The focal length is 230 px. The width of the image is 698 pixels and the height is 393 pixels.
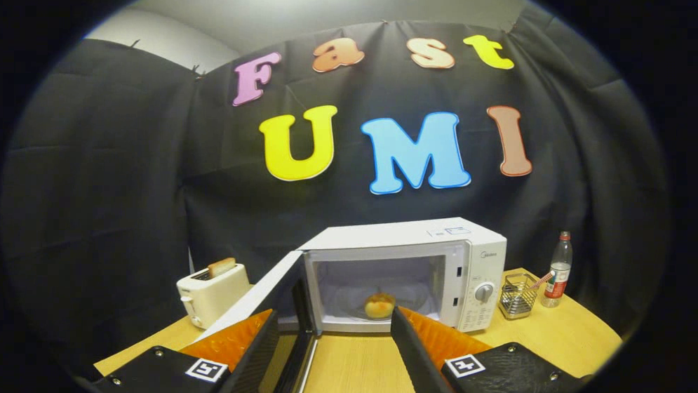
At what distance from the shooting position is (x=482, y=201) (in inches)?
26.98

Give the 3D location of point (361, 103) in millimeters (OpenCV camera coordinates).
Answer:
(50, -394, 783)

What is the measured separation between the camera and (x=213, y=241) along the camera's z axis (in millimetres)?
826

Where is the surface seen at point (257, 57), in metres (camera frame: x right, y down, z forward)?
(-0.433, -0.821, 0.882)

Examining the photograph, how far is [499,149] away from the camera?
0.665m

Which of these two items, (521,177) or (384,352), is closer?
(384,352)

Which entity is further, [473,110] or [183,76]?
[183,76]

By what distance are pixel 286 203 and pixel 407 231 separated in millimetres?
485

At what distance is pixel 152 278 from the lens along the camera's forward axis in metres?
0.585

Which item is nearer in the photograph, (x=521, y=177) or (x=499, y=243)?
(x=499, y=243)

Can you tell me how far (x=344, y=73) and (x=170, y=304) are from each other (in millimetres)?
1288

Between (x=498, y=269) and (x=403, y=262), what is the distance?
1.007 feet

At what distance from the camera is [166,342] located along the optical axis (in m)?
0.312

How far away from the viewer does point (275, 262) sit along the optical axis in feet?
2.646

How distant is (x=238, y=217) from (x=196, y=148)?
435 millimetres

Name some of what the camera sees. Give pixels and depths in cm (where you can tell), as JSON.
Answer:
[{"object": "plastic bottle", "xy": [559, 270]}, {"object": "white microwave", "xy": [412, 269], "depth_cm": 59.1}, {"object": "white toaster", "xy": [210, 294], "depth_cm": 42.9}, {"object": "round bun", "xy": [379, 305], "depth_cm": 42.4}, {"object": "table", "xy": [356, 381], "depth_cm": 25.4}, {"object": "wire basket", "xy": [518, 296]}]

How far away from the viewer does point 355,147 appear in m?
0.787

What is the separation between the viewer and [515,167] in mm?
648
